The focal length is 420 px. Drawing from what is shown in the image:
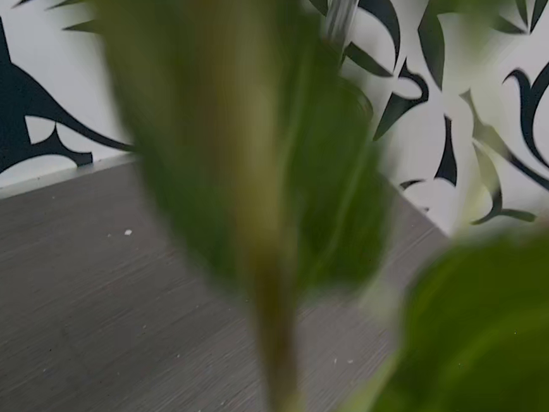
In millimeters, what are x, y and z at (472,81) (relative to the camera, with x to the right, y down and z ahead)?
(304, -178, 606)

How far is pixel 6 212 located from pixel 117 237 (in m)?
0.118

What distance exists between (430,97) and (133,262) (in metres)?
0.498

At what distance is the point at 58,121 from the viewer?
0.581 metres

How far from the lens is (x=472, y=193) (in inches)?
26.06

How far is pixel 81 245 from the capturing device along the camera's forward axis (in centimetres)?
52.7

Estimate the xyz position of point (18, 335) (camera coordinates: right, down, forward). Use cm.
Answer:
(-23.2, 11.3, 44.8)

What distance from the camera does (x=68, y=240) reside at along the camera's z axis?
52.9 centimetres

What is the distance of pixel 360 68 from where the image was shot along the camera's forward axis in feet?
2.518

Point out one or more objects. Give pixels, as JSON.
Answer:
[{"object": "green stem", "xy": [282, 368]}]

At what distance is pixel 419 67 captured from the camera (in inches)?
26.39

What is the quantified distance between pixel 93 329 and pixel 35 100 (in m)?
0.262

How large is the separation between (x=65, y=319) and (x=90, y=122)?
254mm

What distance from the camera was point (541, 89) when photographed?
53.1 cm

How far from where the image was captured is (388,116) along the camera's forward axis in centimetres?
74.9
